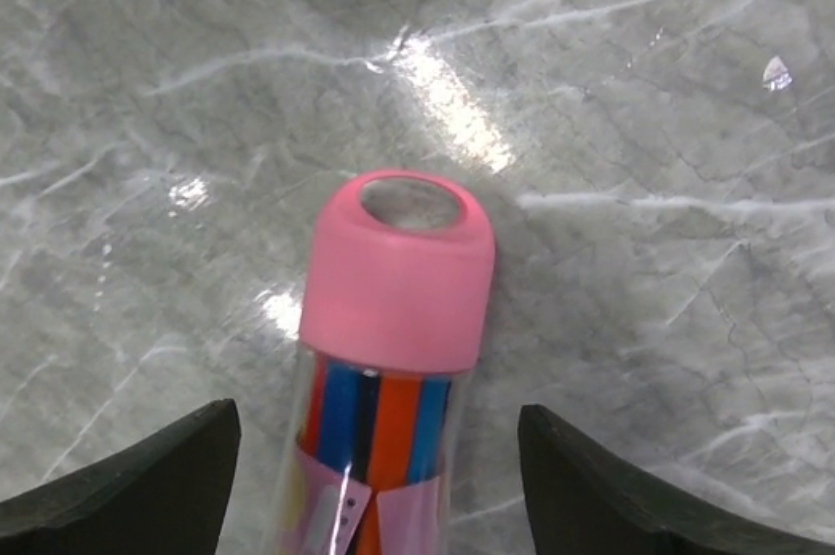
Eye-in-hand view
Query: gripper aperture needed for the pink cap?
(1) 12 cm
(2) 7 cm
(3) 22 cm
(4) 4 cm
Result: (4) 4 cm
